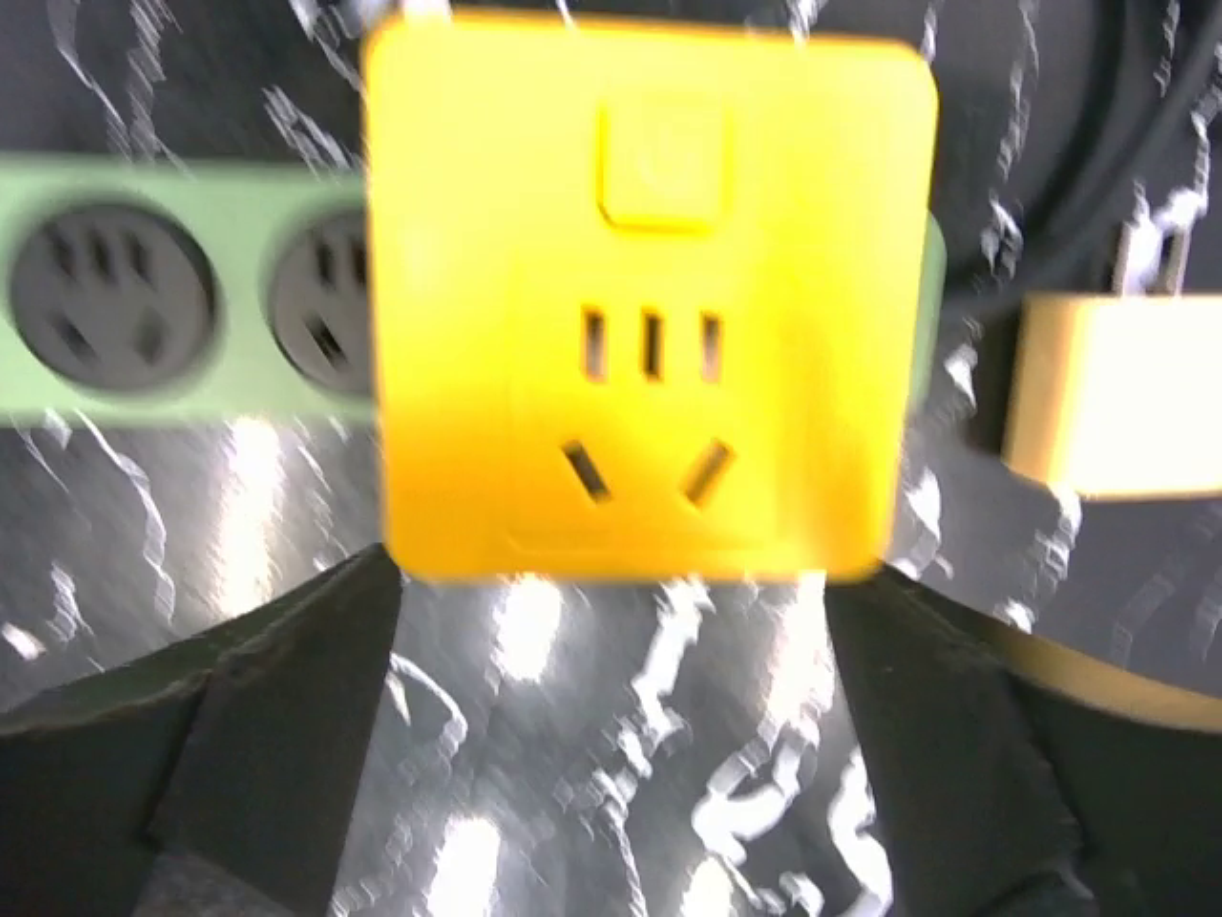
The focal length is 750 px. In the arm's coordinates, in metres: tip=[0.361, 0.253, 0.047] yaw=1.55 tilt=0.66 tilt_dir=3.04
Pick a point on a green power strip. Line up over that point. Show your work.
Green power strip: pixel (243, 214)
Where the gripper would land: (602, 514)
Gap right in the image ≈ -0.064 m
Gap up in the image ≈ 0.067 m
Image right, in the arm's axes = (cos(yaw), sin(yaw)) = (cos(1.55), sin(1.55)) = (0.021, 1.000)
Image up, in the arm's axes = (-sin(yaw), cos(yaw)) = (-1.000, 0.021)
Move = gap right × image right + gap up × image up = -0.064 × (0.021, 1.000) + 0.067 × (-1.000, 0.021) = (-0.068, -0.063) m
Target = tip + move = (0.361, 0.253) + (-0.068, -0.063) = (0.293, 0.190) m
Length of the move = √((-0.068)² + (-0.063)²) = 0.093 m
Lined up already (within 0.02 m)? 0.093 ≥ 0.02, so no
